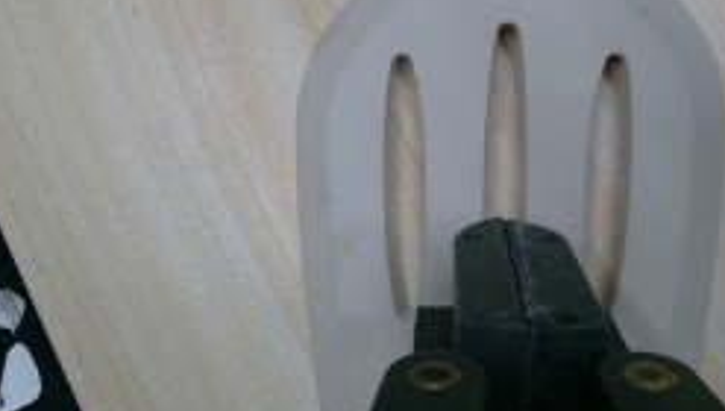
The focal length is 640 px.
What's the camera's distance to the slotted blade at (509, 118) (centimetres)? 11.6 centimetres.
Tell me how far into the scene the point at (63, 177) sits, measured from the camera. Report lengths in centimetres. 13.3 centimetres.
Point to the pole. This photo doesn't show any pole.
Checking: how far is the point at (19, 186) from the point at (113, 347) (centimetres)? 3.8 centimetres.
